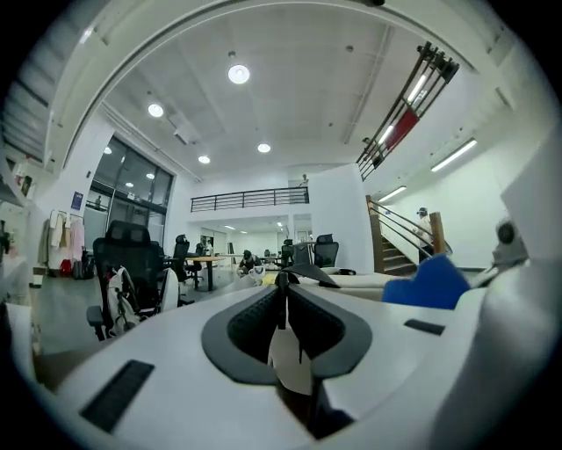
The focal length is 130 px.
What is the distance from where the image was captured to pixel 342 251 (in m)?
2.02

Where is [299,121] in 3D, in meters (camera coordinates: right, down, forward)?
(0.760, -4.035, 4.625)

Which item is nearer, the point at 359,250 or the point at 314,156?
the point at 359,250

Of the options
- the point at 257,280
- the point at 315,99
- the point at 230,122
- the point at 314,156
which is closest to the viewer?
the point at 257,280

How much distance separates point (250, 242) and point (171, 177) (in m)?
5.39

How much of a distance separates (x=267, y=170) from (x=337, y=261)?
18.039 ft

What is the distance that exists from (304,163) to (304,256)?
4760 mm

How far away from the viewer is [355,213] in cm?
167.7

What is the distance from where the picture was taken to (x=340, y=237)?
6.943 ft

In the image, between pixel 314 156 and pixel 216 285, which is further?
pixel 314 156

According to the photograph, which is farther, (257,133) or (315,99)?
(257,133)

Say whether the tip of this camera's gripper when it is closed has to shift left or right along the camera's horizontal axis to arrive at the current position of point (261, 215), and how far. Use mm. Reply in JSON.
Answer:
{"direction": "left", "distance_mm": 871}

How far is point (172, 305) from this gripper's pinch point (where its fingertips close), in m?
0.82

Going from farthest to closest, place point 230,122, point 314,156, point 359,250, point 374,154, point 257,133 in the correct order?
point 314,156, point 257,133, point 230,122, point 374,154, point 359,250

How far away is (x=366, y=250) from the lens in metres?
1.43

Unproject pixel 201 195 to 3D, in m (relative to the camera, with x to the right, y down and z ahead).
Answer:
(-4.034, -1.277, 6.058)

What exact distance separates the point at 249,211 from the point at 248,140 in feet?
10.45

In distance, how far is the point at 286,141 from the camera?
5555 mm

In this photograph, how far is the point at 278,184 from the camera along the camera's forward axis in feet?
19.85

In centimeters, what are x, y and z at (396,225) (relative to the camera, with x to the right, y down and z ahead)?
(311.9, 12.8, 291.5)

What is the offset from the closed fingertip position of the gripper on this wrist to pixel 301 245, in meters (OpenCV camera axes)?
(0.479, 0.541, 2.984)

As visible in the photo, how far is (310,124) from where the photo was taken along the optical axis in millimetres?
4756

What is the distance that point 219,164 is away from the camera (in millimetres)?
6273

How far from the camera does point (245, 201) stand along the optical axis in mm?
5868

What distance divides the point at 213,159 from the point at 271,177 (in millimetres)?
3114

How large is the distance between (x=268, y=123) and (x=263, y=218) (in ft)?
13.08

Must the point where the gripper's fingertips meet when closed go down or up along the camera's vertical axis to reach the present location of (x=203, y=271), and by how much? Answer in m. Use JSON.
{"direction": "down", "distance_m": 1.528}
